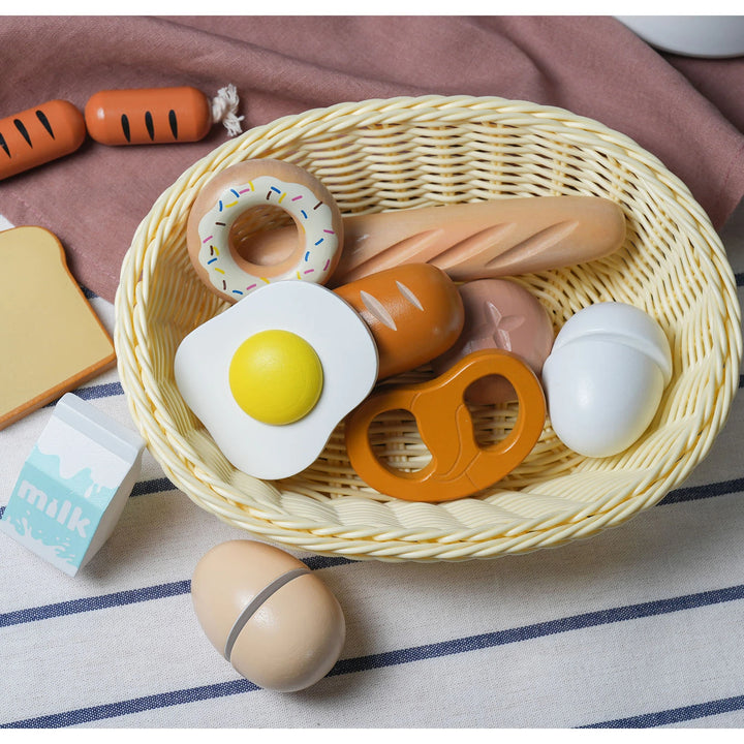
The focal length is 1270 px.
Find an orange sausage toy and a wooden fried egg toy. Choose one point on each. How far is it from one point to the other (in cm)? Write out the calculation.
Orange sausage toy: pixel (157, 115), depth ≈ 48.9 cm
Wooden fried egg toy: pixel (278, 374), depth ≈ 41.9 cm
Gap in the image plane ≈ 11.2 cm
Depth gap = 48.9 − 41.9 = 7.0 cm
Total distance = √(gap in the image plane² + depth gap²) = √(11.2² + 7.0²) = 13.2 cm
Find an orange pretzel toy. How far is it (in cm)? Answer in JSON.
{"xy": [450, 432], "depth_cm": 44.2}
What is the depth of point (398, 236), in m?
0.45
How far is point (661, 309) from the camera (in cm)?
45.5
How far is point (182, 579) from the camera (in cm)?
46.0
